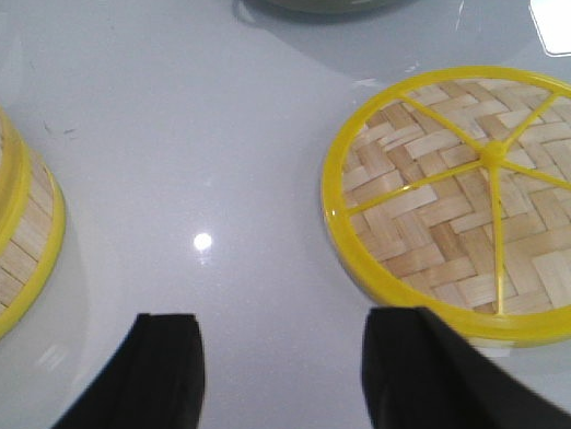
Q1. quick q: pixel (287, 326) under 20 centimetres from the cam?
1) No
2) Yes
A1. 1

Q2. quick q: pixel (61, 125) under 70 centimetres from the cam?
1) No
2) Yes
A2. 2

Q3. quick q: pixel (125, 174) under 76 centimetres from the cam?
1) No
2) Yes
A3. 2

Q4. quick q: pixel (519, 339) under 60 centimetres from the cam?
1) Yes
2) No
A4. 1

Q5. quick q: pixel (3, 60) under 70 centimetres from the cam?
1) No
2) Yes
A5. 2

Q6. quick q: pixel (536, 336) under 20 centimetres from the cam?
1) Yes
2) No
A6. 2

